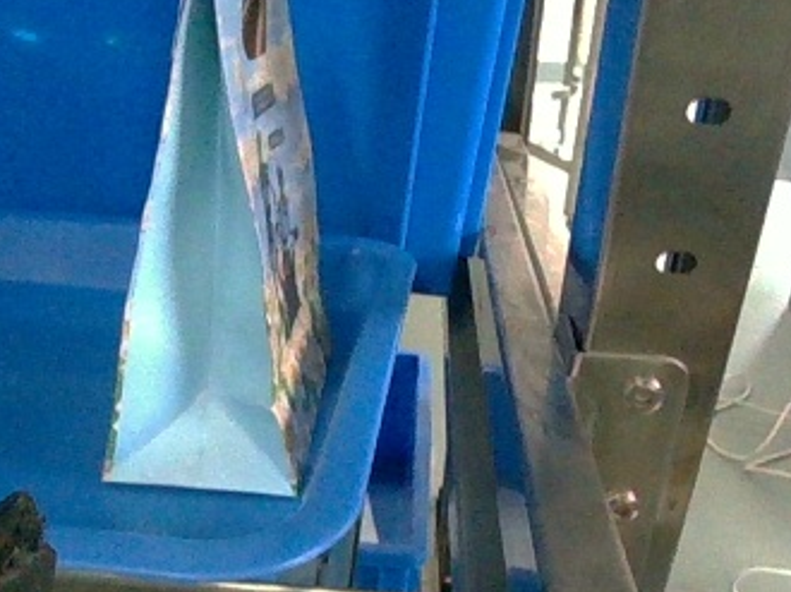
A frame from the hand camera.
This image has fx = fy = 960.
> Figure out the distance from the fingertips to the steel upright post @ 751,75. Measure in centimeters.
23.8 cm
